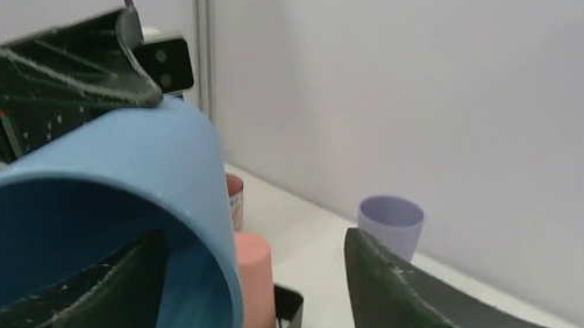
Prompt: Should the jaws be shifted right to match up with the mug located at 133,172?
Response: No

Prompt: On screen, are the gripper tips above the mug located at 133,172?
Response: No

